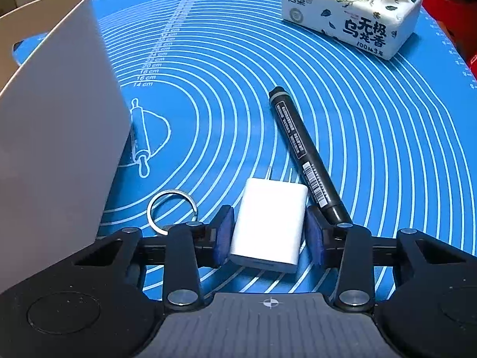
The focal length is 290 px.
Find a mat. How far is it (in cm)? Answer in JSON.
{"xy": [389, 122], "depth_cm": 21.4}
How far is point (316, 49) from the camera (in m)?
0.276
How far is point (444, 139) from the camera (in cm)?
20.2
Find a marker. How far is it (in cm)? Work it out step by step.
Location: (304, 147)
Edges: (296, 162), (317, 152)
Size in pixels = sqrt((317 - 296)^2 + (162 - 152)^2) = 23 px
True size ≈ 1.5 cm
Distance = focal length * true size / size in pixels = 290 * 1.5 / 23 = 18.9 cm
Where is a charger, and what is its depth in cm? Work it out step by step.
Location: (270, 225)
Edges: (262, 269), (275, 180)
Size in pixels = sqrt((275 - 262)^2 + (269 - 180)^2) = 90 px
True size ≈ 4.9 cm
Distance = focal length * true size / size in pixels = 290 * 4.9 / 90 = 15.8 cm
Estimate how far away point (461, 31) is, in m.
0.721
